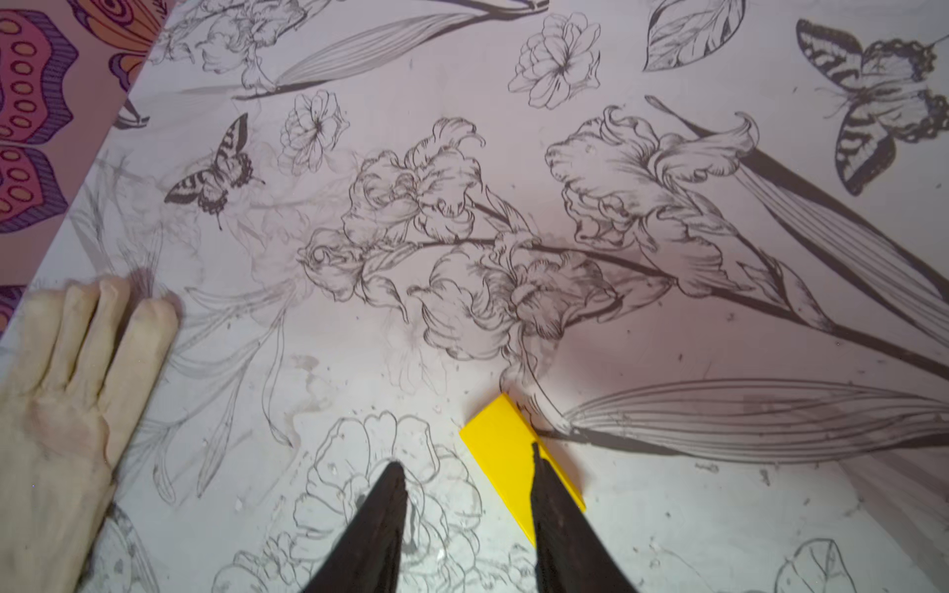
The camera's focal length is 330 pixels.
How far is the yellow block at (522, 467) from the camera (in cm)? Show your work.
Real span ≈ 3.0 cm
Edge pixels: (495, 487), (546, 450)
Span in pixels = √((546 − 495)² + (487 − 450)²) = 63 px
Depth = focal length × real span ÷ span in pixels = 330 × 3.0 ÷ 63 = 15.7 cm
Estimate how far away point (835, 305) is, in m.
0.16
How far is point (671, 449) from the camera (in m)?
0.16
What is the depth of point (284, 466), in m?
0.20
